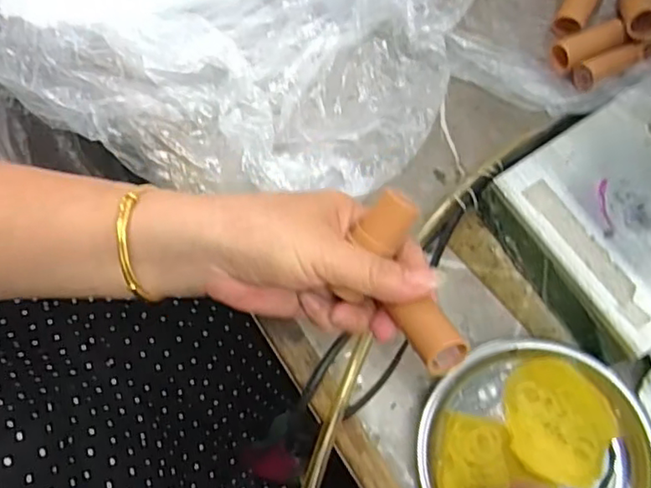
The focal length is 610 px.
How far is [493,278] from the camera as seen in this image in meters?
0.39

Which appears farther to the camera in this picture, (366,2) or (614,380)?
(366,2)

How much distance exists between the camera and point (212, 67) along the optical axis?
1.167 feet

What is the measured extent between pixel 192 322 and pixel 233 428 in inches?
3.80

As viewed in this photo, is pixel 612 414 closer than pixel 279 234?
No

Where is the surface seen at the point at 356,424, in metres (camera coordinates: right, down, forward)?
(0.017, 0.100, 0.340)

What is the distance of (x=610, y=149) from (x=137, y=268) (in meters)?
0.27

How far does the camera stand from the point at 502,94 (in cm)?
42.3

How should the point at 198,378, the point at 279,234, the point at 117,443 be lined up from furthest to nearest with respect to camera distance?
the point at 198,378
the point at 117,443
the point at 279,234

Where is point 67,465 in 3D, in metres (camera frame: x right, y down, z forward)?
(-0.128, 0.110, 0.296)

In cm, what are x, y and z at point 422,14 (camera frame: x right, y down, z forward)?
(6.1, -14.5, 39.2)

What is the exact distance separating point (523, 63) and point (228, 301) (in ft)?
0.89

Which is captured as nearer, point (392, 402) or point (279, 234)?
point (279, 234)

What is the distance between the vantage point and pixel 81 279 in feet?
0.98

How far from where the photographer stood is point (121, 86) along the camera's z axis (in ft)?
1.15

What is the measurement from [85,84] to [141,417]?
20.5cm

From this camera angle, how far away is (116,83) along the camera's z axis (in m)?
0.35

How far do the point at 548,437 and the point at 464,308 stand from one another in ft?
0.29

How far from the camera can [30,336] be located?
394 millimetres

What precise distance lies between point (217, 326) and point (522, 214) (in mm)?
230

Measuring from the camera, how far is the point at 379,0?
396 millimetres

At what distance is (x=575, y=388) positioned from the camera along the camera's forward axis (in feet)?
1.21

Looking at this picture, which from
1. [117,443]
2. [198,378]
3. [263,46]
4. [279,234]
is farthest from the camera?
[198,378]
